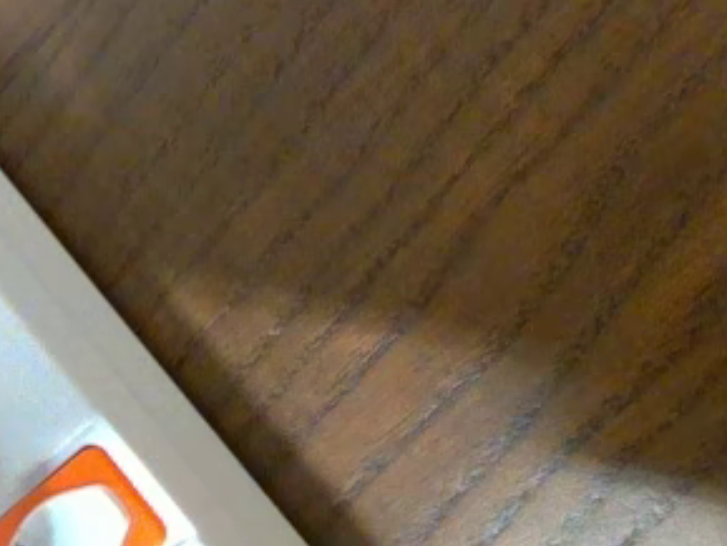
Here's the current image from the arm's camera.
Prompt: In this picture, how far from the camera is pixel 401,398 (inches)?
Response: About 4.3 inches

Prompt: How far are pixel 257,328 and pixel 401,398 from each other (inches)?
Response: About 0.9 inches

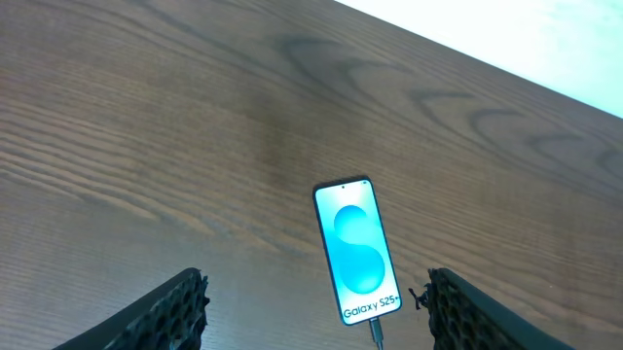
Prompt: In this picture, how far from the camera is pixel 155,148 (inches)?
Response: About 13.6 inches

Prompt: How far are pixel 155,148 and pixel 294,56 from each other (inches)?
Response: About 8.0 inches

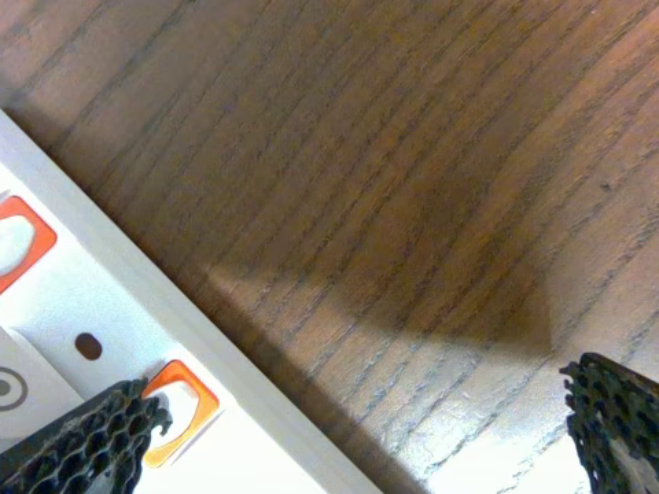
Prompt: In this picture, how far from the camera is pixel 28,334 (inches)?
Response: About 4.0 inches

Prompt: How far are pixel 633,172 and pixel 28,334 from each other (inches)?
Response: About 5.5 inches

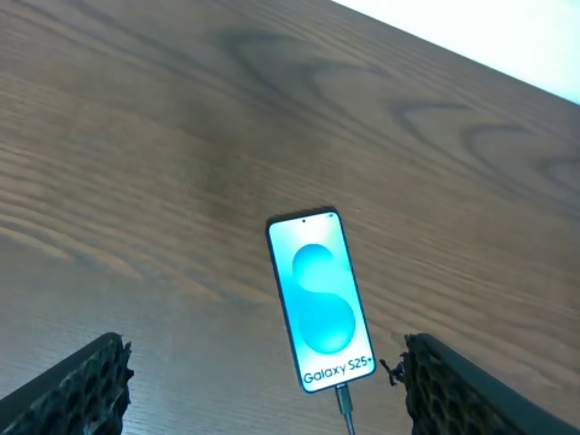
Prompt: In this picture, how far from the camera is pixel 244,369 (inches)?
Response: About 13.5 inches

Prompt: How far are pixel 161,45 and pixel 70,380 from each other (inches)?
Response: About 14.8 inches

